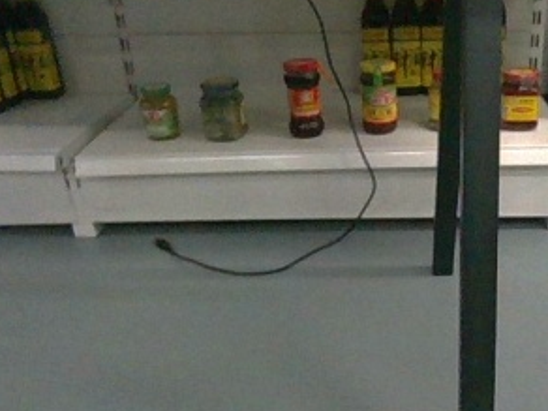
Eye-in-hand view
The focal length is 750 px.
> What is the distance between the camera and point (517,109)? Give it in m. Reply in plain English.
The camera's distance to point (517,109) comes out to 1.38 m.
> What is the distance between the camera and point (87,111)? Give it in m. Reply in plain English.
The camera's distance to point (87,111) comes out to 1.70 m.
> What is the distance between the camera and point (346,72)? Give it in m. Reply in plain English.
The camera's distance to point (346,72) comes out to 1.70 m.
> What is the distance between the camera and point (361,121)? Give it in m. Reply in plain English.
The camera's distance to point (361,121) comes out to 1.51 m.
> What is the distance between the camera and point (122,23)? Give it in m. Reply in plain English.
The camera's distance to point (122,23) comes out to 1.75 m.
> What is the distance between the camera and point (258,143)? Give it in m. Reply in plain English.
The camera's distance to point (258,143) comes out to 1.45 m.
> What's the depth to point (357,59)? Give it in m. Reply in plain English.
The camera is separated from point (357,59) by 1.68 m.
